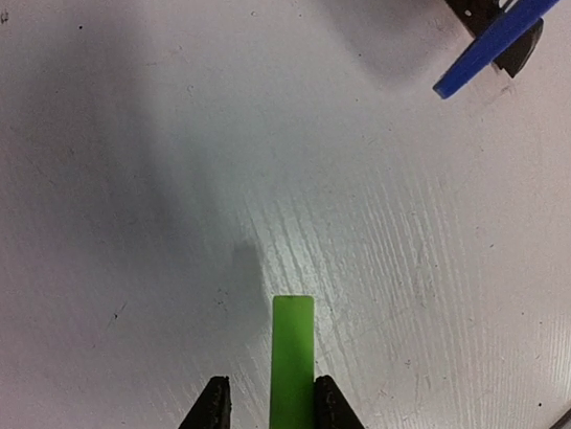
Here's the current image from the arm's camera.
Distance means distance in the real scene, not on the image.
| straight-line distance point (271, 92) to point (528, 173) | 13.1 cm |
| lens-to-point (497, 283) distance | 14.9 cm |
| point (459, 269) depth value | 14.2 cm |
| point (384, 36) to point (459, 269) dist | 10.2 cm |
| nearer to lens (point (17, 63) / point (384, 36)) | point (17, 63) |
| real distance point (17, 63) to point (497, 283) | 22.2 cm |
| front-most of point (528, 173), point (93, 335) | point (93, 335) |
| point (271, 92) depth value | 11.6 cm |
